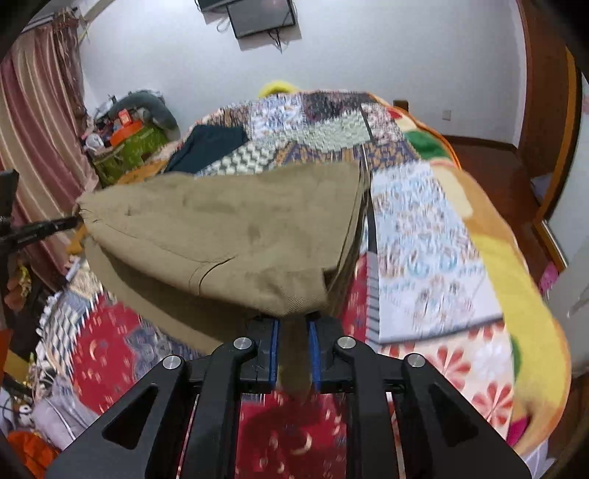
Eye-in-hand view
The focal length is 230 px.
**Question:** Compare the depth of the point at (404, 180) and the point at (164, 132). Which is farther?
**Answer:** the point at (164, 132)

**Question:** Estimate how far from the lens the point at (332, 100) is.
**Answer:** 24.3in

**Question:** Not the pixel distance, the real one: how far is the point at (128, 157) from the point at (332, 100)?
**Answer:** 58.0in

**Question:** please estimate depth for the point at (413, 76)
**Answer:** 42.4in

